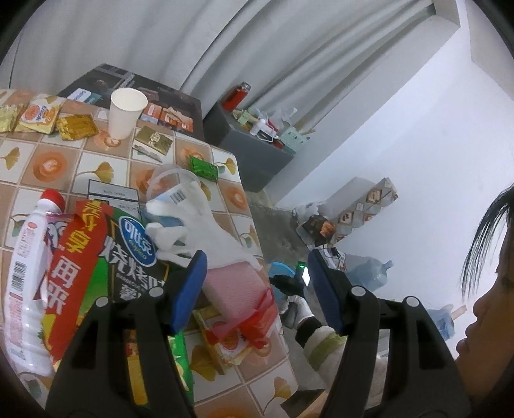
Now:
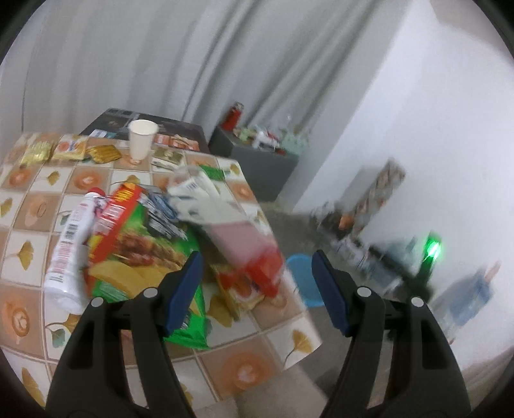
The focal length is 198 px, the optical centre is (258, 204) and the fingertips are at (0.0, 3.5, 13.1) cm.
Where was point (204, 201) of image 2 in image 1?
[193, 226]
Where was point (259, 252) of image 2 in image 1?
[256, 303]
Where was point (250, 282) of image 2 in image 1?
[238, 333]
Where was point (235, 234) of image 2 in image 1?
[229, 280]
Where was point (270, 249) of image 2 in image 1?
[268, 298]
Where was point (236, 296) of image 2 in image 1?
[222, 351]
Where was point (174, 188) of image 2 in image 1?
[156, 199]
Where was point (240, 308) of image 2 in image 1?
[227, 365]
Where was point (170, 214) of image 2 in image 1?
[146, 252]
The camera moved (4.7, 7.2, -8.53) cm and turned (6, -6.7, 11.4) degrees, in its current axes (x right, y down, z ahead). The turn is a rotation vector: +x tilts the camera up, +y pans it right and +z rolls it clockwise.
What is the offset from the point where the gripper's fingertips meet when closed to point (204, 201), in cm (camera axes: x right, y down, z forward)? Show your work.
Match in image 1: (193, 226)
Lens distortion: small
Without the rotation = (193, 226) rotated by (-6, 6.7, -11.4) degrees = (224, 256)
Shift in y = 256 - 201 = 55 px
Pixels from centre = 256 - 204 = 52 px
Depth = (focal length · move down - pixels from centre · move ahead) / shift = (198 · 7.2 - 52 · (-8.53)) / 55 = (1425.6 - (-443.56)) / 55 = 1869.16 / 55 = 34.0 cm
Right of the camera ≈ -9.5 cm
Down from the camera ≈ -0.6 cm
From the fingertips = (right, down, depth) - fingertips = (-9.5, -0.6, 34.0) - (0.0, 3.5, 13.1) = (-9.5, -4.1, 20.9) cm
Is that point where the fingertips would close? no
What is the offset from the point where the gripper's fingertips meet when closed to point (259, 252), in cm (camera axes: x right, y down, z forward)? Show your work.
Match in image 1: (256, 303)
Lens distortion: too large to triangulate
Depth by eye ≈ 29.8 cm
Right of the camera = (x - centre x) · depth / focal length = (259 - 258) · 29.8 / 198 = 0.2 cm
Down from the camera = (y - centre y) · depth / focal length = (252 - 204) · 29.8 / 198 = 7.2 cm
From the fingertips = (right, down, depth) - fingertips = (0.2, 7.2, 29.8) - (0.0, 3.5, 13.1) = (0.2, 3.7, 16.7) cm
Is that point where the fingertips would close? no
